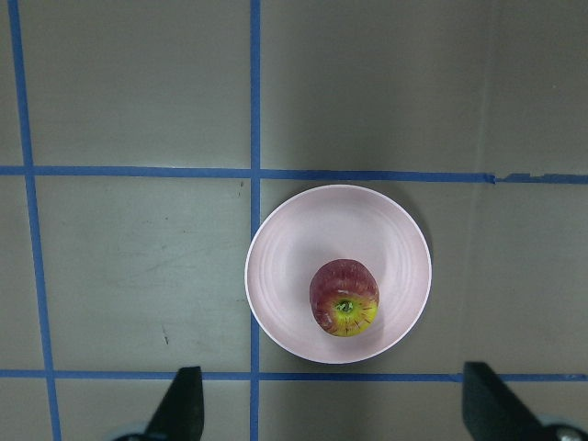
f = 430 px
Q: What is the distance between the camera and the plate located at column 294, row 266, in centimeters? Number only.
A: 47.5
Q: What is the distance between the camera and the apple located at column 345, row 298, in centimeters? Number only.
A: 41.1
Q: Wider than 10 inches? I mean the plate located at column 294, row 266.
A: no
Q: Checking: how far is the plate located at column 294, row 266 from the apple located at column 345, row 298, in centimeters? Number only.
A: 8.5
